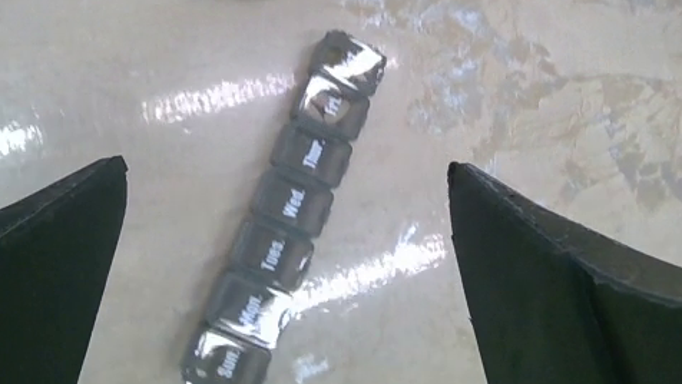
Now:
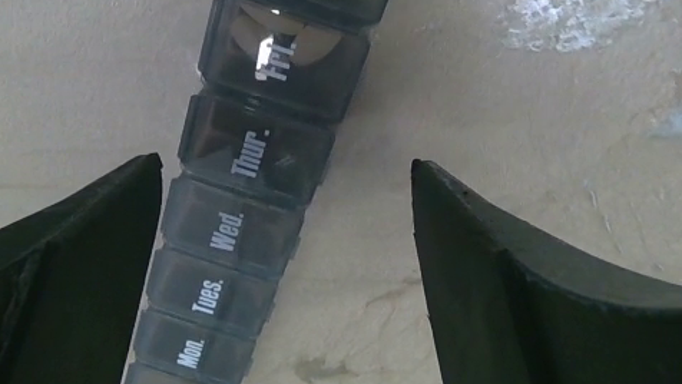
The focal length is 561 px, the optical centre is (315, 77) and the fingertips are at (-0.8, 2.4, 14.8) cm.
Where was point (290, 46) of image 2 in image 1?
[338, 101]
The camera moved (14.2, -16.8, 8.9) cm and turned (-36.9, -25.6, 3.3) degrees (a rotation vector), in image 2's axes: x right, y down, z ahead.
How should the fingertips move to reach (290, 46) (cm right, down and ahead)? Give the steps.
In image 1: (338, 101)
Lens distortion: small
With the camera's turn undone = (338, 101) rotated by (36.9, 25.6, -3.3) degrees = (652, -358)
Shift in y = -358 − 46 = -404 px
Pixels from centre = -358 − 77 = -435 px
Depth = (focal length × move down − pixels from centre × move ahead) / shift = (561 × (-16.8) − (-435) × 8.9) / (-404) = (-9424.8 − (-3871.5)) / (-404) = -5553.3 / (-404) = 13.7 cm
Right of the camera = (x − centre x) × depth / focal length = (290 − 315) × 13.7 / 561 = -0.6 cm
Down from the camera = (y − centre y) × depth / focal length = (46 − 77) × 13.7 / 561 = -0.8 cm
From the fingertips = (right, down, depth) − fingertips = (-0.6, -0.8, 13.7) − (-0.8, 2.4, 14.8) = (0.2, -3.2, -1.1) cm
Between the fingers? no
